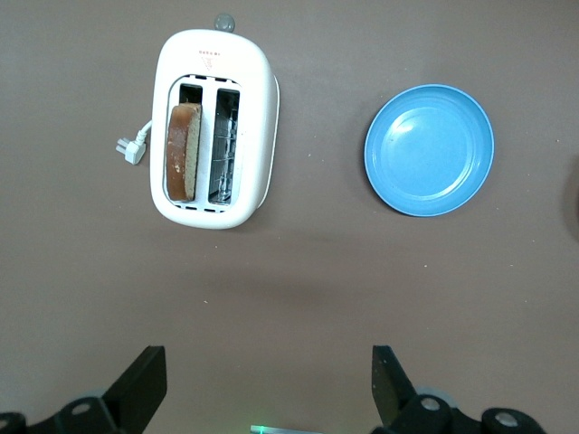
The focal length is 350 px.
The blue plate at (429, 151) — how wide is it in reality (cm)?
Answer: 19.6 centimeters
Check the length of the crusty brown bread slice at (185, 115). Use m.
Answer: 0.100 meters
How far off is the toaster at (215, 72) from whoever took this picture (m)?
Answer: 0.380 meters
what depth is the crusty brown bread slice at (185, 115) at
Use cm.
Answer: 34.8 centimeters
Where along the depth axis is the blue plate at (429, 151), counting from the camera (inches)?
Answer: 21.5 inches
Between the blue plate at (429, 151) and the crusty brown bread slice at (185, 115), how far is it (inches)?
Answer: 14.8 inches
